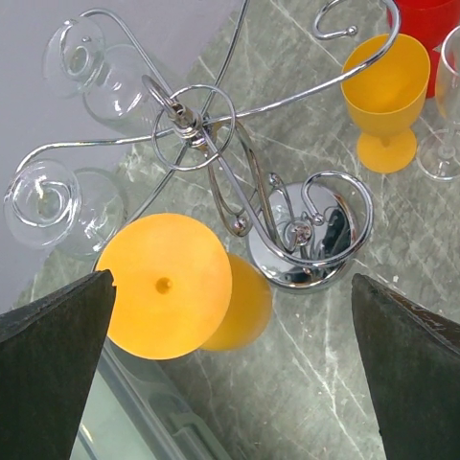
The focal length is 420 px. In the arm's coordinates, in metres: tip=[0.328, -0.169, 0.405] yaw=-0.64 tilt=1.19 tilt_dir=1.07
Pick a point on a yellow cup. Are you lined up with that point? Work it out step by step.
Yellow cup: at (384, 91)
Where the gripper would land if it went straight down: (343, 333)
Gap right in the picture ~ 0.069 m
Gap up in the picture ~ 0.259 m
Picture right, in the arm's axes = (cos(yaw), sin(yaw)) = (cos(-0.64), sin(-0.64)) = (0.802, -0.597)
Picture up, in the arm's axes = (-sin(yaw), cos(yaw)) = (0.597, 0.802)
Move = gap right * picture right + gap up * picture up = 0.069 * (0.802, -0.597) + 0.259 * (0.597, 0.802) = (0.210, 0.167) m
Goal = tip + move = (0.328, -0.169) + (0.210, 0.167) = (0.538, -0.002) m
Length of the move = sqrt(0.210**2 + 0.167**2) = 0.268 m
Lined up (within 0.02 m)? 0.268 >= 0.02, so no
